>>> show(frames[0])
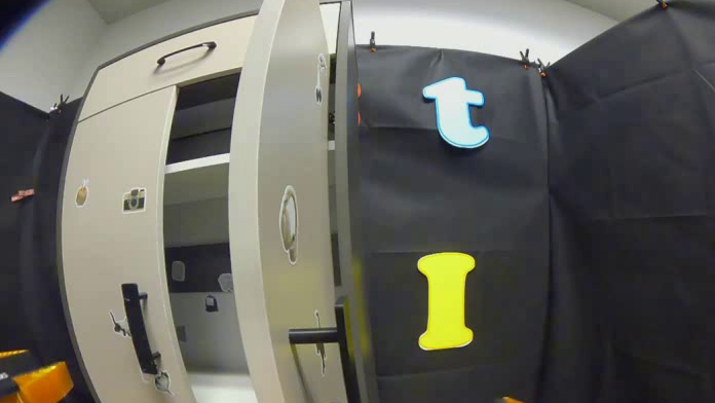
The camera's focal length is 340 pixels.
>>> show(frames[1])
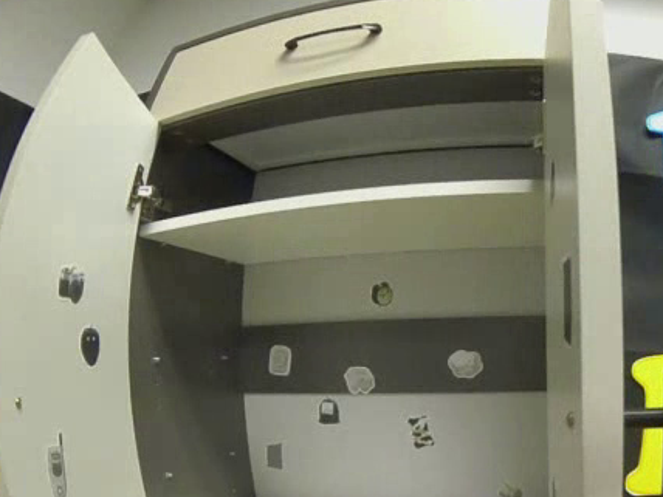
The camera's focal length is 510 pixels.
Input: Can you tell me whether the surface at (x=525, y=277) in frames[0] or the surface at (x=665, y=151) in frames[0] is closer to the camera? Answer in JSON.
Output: {"estimate": "surface at (x=665, y=151) in frames[0]"}
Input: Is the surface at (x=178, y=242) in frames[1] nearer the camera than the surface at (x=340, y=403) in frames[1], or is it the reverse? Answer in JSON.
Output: {"estimate": "surface at (x=178, y=242) in frames[1]"}
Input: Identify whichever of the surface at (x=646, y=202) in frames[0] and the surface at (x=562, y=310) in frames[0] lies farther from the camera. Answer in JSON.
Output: {"estimate": "surface at (x=562, y=310) in frames[0]"}
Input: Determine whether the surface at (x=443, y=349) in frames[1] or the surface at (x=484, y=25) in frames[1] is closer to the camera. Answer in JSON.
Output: {"estimate": "surface at (x=484, y=25) in frames[1]"}
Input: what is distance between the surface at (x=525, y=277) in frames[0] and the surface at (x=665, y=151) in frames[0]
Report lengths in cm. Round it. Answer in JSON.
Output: {"estimate_cm": 59}
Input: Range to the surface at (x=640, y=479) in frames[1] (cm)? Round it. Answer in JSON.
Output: {"estimate_cm": 68}
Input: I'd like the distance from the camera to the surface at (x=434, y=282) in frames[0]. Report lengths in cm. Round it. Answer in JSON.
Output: {"estimate_cm": 86}
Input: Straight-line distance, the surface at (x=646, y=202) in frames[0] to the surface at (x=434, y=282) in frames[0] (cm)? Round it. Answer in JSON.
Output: {"estimate_cm": 61}
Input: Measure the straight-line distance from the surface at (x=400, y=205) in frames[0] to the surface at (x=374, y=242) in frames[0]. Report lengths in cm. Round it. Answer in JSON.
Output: {"estimate_cm": 13}
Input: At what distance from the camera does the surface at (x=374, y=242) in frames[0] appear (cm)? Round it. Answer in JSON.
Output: {"estimate_cm": 88}
